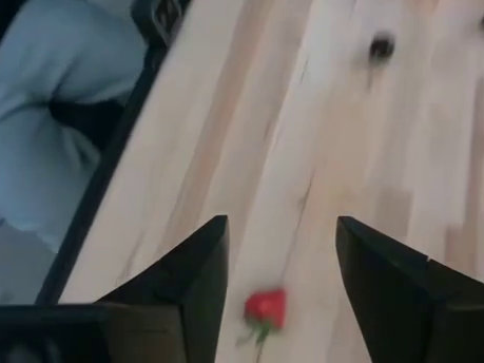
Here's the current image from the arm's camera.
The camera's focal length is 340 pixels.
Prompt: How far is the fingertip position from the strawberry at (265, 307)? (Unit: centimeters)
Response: roughly 19.5 centimeters

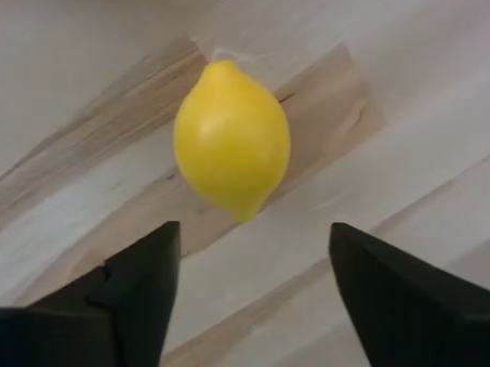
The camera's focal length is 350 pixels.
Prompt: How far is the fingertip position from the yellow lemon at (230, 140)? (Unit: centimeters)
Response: roughly 4.2 centimeters

